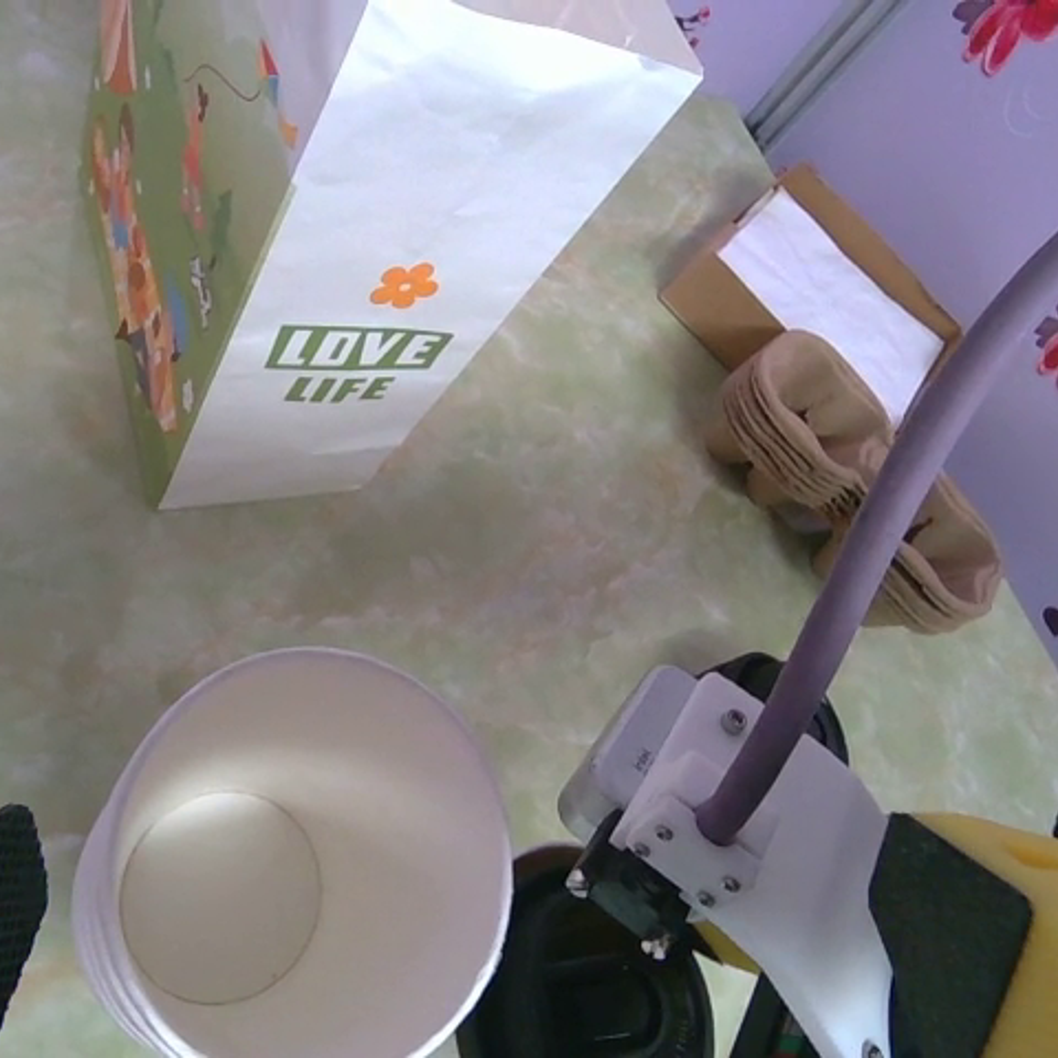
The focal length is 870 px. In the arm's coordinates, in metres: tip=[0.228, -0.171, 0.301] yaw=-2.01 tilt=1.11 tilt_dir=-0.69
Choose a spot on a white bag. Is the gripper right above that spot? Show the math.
White bag: pixel (344, 181)
Where the gripper would land: (159, 944)
Gap right in the image ≈ -0.001 m
Gap up in the image ≈ 0.193 m
Image right, in the arm's axes = (cos(yaw), sin(yaw)) = (cos(-2.01), sin(-2.01)) = (-0.425, -0.905)
Image up, in the arm's axes = (-sin(yaw), cos(yaw)) = (0.905, -0.425)
Move = gap right × image right + gap up × image up = -0.001 × (-0.425, -0.905) + 0.193 × (0.905, -0.425) = (0.175, -0.081) m
Target = tip + move = (0.228, -0.171) + (0.175, -0.081) = (0.403, -0.252) m
Length of the move = √(0.175² + (-0.081)²) = 0.193 m
Lined up (within 0.02 m)? 0.193 ≥ 0.02, so no
